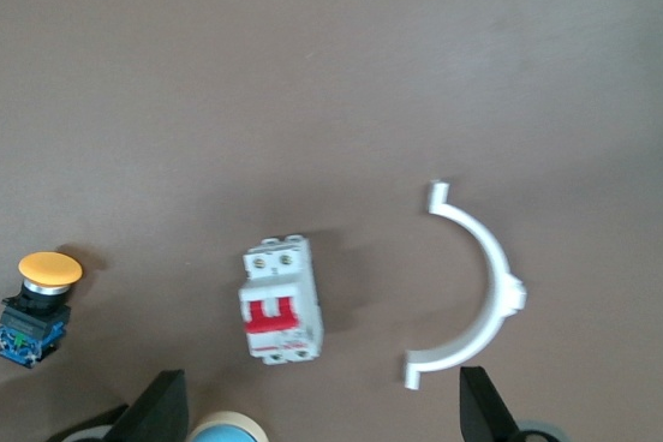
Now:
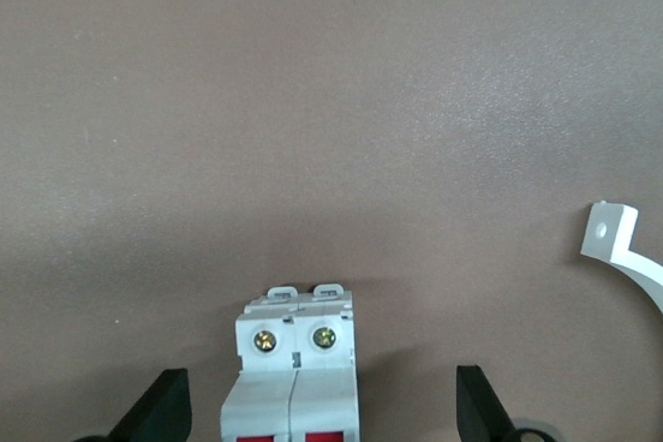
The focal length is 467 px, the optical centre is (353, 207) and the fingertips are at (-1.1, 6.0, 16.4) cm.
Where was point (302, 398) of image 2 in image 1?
[275, 284]
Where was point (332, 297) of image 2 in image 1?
[294, 241]
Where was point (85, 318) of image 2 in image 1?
[173, 260]
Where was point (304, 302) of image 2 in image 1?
[279, 244]
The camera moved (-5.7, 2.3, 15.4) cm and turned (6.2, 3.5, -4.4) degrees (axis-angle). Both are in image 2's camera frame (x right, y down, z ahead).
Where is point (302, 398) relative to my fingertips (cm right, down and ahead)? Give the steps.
Same point in image 1: (275, 284)
Lens distortion: small
With the camera's turn undone = (275, 284) rotated by (-6.2, -3.5, 4.4) degrees = (235, 331)
Shift in x = 235 - 302 = -67 px
Pixels from centre = 235 - 353 = -118 px
Depth = (focal length * move right - pixels from centre * move ahead) / shift = (467 * (-5.7) - (-118) * 15.4) / (-67) = (-2661.9 - (-1817.2)) / (-67) = -844.7 / (-67) = 12.6 cm
Right of the camera = (x - centre x) * depth / focal length = (302 - 353) * 12.6 / 467 = -1.4 cm
Down from the camera = (y - centre y) * depth / focal length = (398 - 207) * 12.6 / 467 = 5.2 cm
From the fingertips = (right, down, depth) - fingertips = (-1.4, 5.2, 12.6) - (-1.1, 6.0, 16.4) = (-0.3, -0.8, -3.8) cm
Between the fingers? maybe
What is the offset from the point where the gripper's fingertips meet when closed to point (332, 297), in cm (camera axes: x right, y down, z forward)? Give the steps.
Same point in image 1: (294, 241)
Lens distortion: small
With the camera's turn undone = (294, 241) rotated by (-6.2, -3.5, 4.4) degrees = (259, 287)
Shift in x = 259 - 332 = -73 px
Pixels from centre = 259 - 353 = -94 px
Depth = (focal length * move right - pixels from centre * move ahead) / shift = (467 * (-5.7) - (-94) * 15.4) / (-73) = (-2661.9 - (-1447.6)) / (-73) = -1214.3 / (-73) = 16.6 cm
Right of the camera = (x - centre x) * depth / focal length = (332 - 353) * 16.6 / 467 = -0.7 cm
Down from the camera = (y - centre y) * depth / focal length = (297 - 207) * 16.6 / 467 = 3.2 cm
From the fingertips = (right, down, depth) - fingertips = (-0.7, 3.2, 16.6) - (-1.1, 6.0, 16.4) = (0.4, -2.8, 0.2) cm
Between the fingers? no
